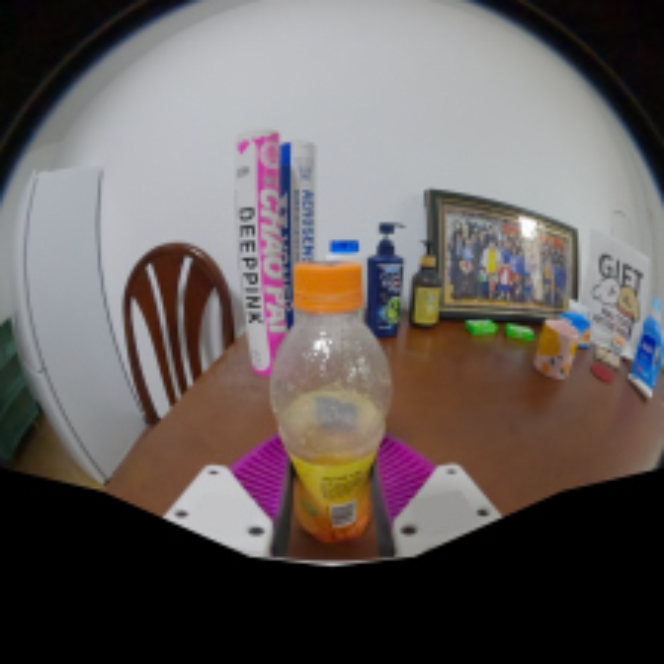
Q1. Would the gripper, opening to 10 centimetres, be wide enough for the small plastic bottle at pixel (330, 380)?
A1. Yes.

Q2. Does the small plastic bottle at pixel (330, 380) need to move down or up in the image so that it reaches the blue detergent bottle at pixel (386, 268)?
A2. Up.

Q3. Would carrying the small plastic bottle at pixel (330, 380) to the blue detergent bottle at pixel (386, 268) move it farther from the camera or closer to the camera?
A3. Farther.

